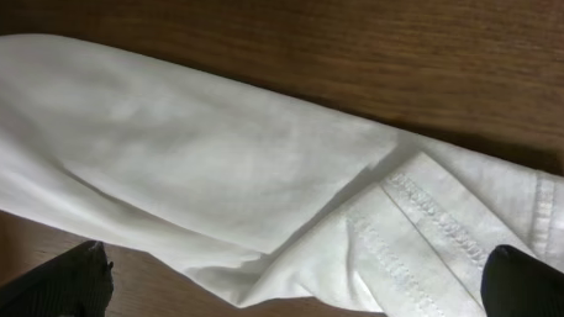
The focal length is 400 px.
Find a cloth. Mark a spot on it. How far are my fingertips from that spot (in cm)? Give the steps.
Where the fingertips would meet: pixel (295, 264), depth ≈ 9.5 cm
Cloth: pixel (293, 200), depth ≈ 19.6 cm
Forward = object depth - fingertip depth = 19.6 - 9.5 = 10.1 cm
Right of the fingertips ≈ -0.1 cm
Down from the fingertips ≈ 0.6 cm
Distance = sqrt(forward^2 + right^2 + down^2) = sqrt(10.1^2 + (-0.1)^2 + 0.6^2) = 10.1 cm
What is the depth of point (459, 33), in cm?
17.9
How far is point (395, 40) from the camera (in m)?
0.184
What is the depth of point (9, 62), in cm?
21.0
